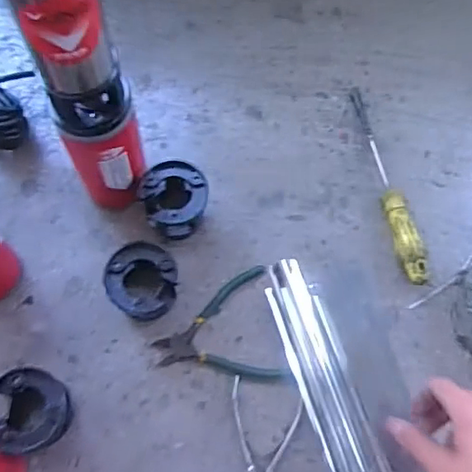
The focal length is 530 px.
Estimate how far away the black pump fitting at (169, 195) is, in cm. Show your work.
Edges: (173, 159), (173, 241)
Real size parallel to the image plane ≈ 9.1 cm
Size in the image = 241 - 159 = 82 px
Distance from the camera = focal length × real size / size in the image = 530 × 9.1 / 82 = 58.8 cm
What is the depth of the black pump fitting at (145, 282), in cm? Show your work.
Edges: (140, 241), (140, 322)
Real size parallel to the image plane ≈ 8.6 cm
Size in the image = 322 - 241 = 81 px
Distance from the camera = focal length × real size / size in the image = 530 × 8.6 / 81 = 56.3 cm
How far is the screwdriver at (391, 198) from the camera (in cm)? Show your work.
Edges: (348, 93), (424, 285)
Real size parallel to the image plane ≈ 24.3 cm
Size in the image = √((424 - 348)² + (285 - 93)²) = 206 px
Distance from the camera = focal length × real size / size in the image = 530 × 24.3 / 206 = 62.5 cm
